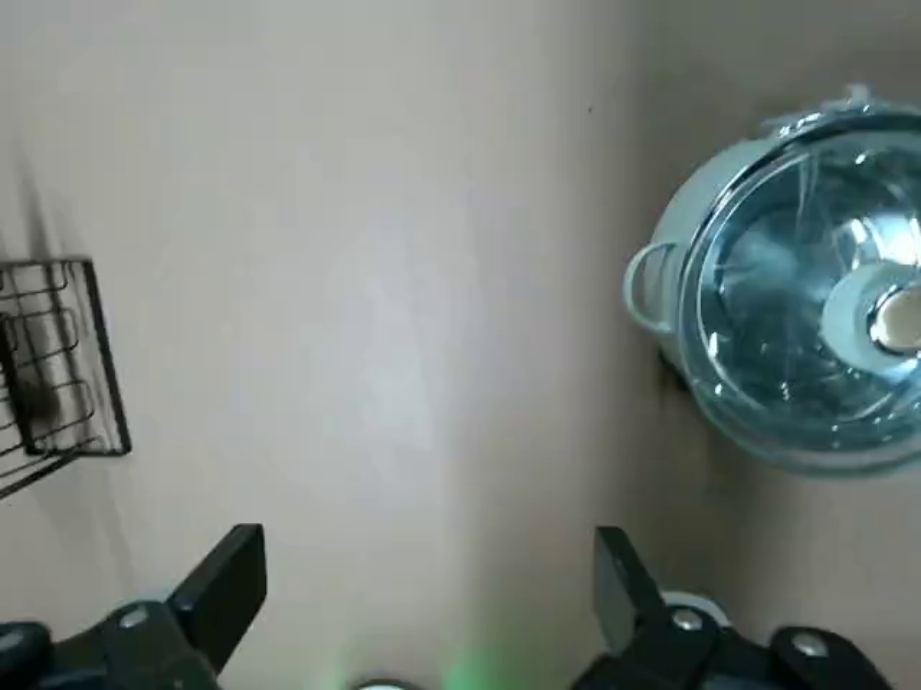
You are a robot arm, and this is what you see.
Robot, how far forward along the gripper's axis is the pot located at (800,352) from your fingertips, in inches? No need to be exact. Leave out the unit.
13
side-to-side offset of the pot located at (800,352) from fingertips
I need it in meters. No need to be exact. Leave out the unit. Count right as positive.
0.29
